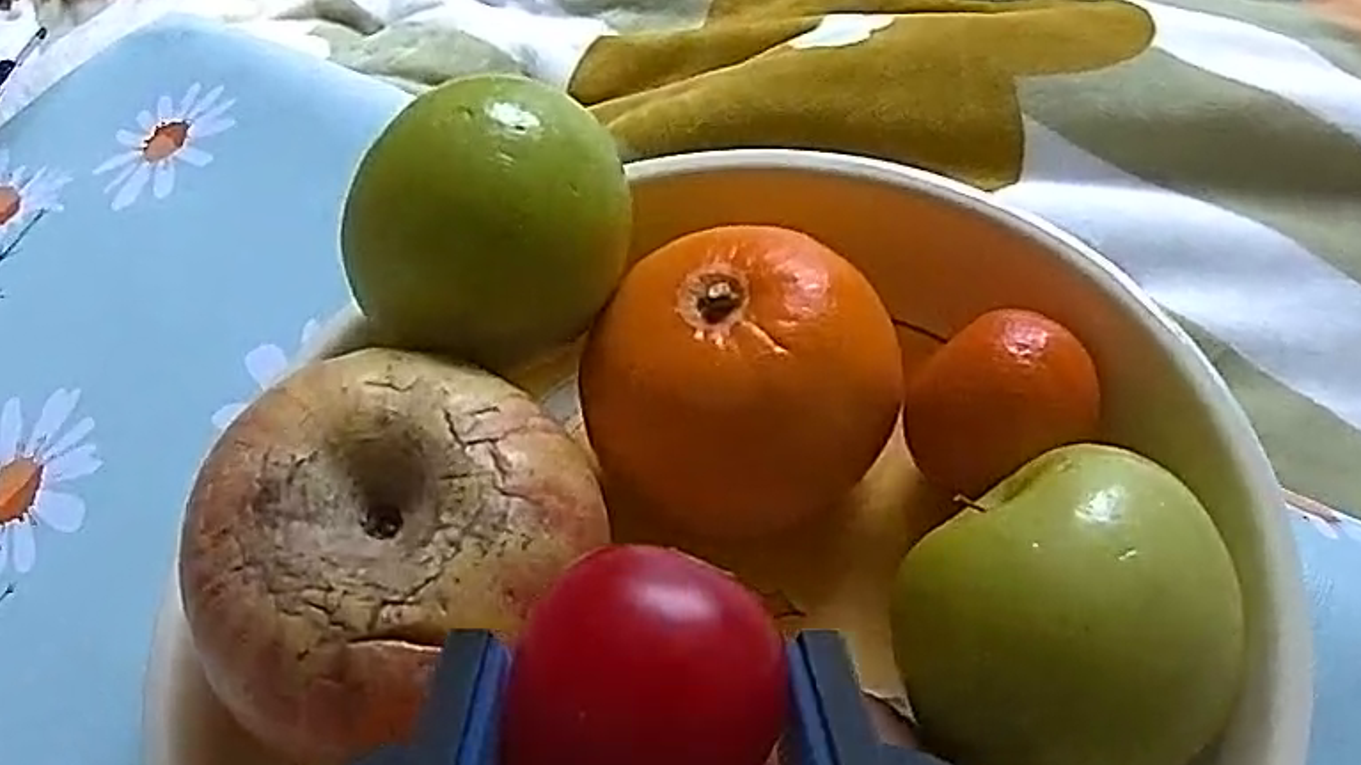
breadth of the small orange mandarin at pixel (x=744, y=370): 2.1in.
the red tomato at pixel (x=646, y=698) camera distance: 4.3in.
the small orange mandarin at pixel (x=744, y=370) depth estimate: 7.0in.
